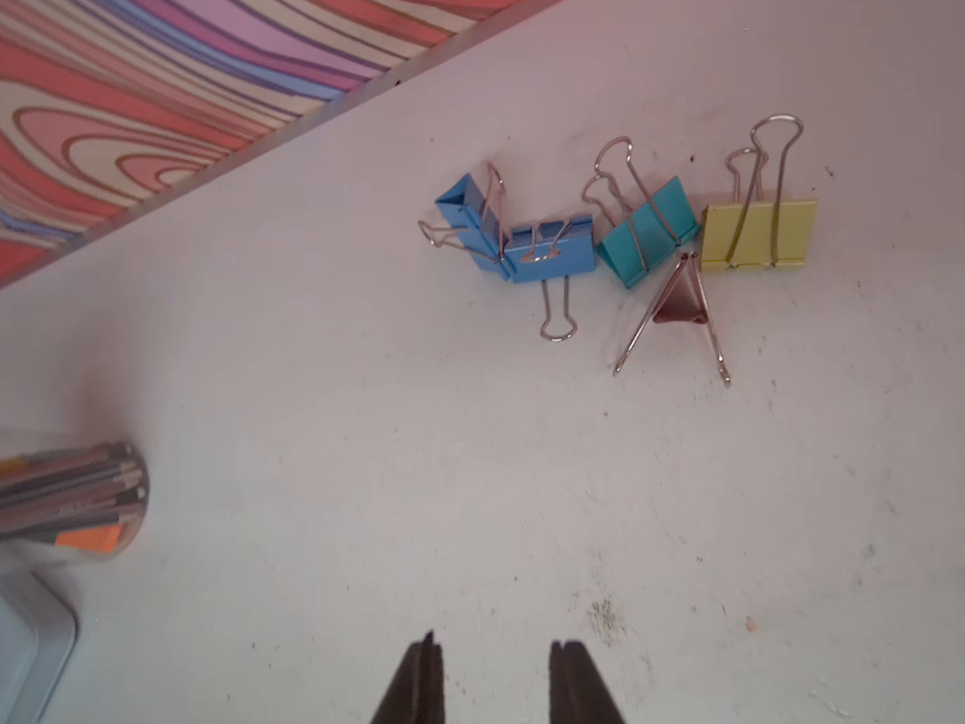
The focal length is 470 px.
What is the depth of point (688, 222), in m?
0.272
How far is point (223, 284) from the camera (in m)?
0.372
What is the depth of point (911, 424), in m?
0.232
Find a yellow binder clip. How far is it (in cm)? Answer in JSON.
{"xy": [759, 234], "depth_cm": 25.2}
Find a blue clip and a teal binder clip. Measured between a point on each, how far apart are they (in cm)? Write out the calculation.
Blue clip: pixel (549, 251), depth ≈ 27.7 cm
Teal binder clip: pixel (661, 228), depth ≈ 27.1 cm
Gap in the image plane ≈ 6.5 cm
Depth gap = 27.7 − 27.1 = 0.6 cm
Total distance = √(gap in the image plane² + depth gap²) = √(6.5² + 0.6²) = 6.5 cm
